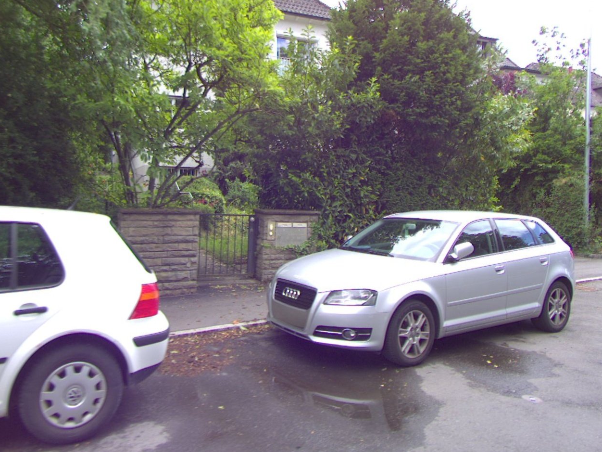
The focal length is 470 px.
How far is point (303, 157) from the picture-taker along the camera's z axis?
8.06 metres

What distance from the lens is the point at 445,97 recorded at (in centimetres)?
899

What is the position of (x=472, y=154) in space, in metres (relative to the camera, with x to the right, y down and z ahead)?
(3.45, -1.40, 10.00)

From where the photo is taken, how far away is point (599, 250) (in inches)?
563

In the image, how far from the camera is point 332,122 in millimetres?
7915

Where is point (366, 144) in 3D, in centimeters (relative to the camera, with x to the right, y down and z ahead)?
(118, -144, 876)

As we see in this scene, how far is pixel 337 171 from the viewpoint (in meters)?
8.46

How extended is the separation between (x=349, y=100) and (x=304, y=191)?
6.03 ft

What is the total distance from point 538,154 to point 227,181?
30.7 ft

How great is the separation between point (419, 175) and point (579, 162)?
7788mm

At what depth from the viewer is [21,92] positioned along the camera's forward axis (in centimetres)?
554

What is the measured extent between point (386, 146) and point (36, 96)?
6.10m

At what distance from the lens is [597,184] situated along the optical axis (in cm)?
1526

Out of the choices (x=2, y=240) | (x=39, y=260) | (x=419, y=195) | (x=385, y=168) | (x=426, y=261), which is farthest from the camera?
(x=419, y=195)

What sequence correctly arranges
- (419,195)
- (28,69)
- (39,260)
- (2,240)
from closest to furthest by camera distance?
(2,240) < (39,260) < (28,69) < (419,195)

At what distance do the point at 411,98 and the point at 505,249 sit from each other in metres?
3.81

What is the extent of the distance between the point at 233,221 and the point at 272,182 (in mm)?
3806

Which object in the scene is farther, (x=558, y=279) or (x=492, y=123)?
(x=492, y=123)

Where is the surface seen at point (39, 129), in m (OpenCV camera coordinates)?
(-3.42, -1.21, 5.82)

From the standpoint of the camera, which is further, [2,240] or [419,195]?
[419,195]

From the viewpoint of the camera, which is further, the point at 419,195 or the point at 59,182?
the point at 419,195

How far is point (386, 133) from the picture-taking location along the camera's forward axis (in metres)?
8.97

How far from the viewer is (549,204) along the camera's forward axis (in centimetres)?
1459
